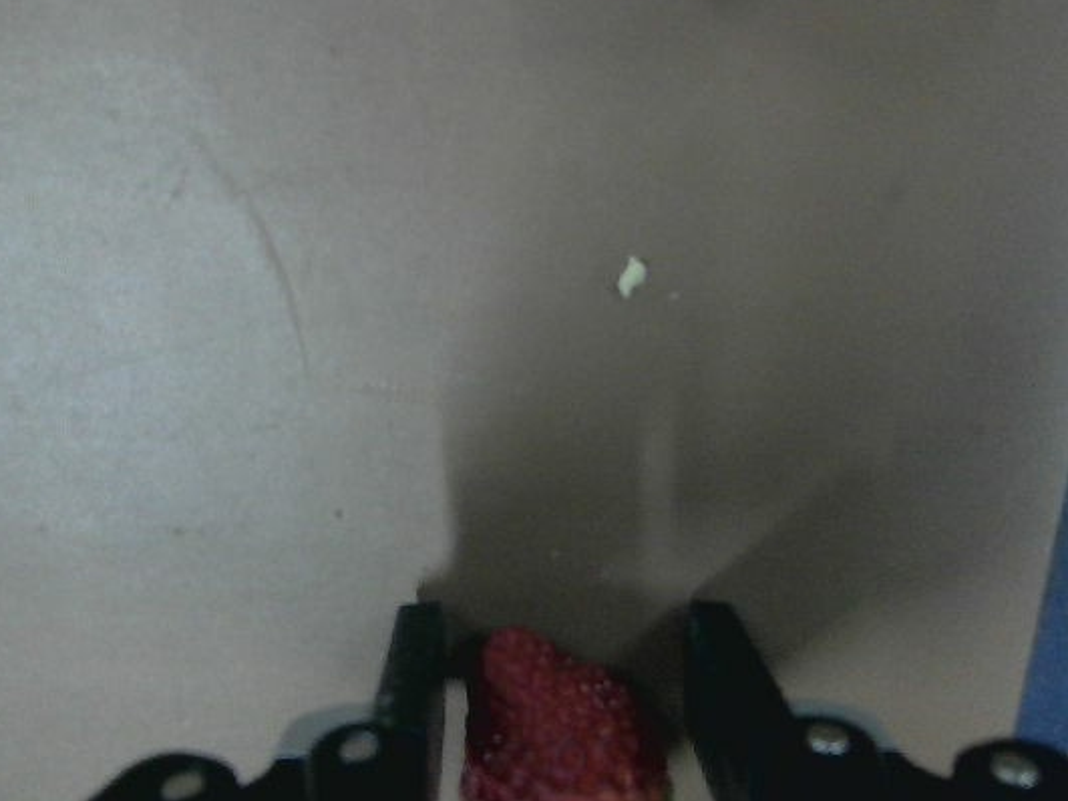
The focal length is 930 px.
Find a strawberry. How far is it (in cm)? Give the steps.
Position in the image: (560, 733)
Endpoints: (469, 716), (648, 716)
Size in the image = 648 − 469 = 179 px
Physical size ≈ 2.8 cm
Distance = focal length × physical size / size in the image = 930 × 2.8 / 179 = 14.5 cm
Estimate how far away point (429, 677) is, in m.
0.132
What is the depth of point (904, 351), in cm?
13.7
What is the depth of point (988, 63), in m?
0.124
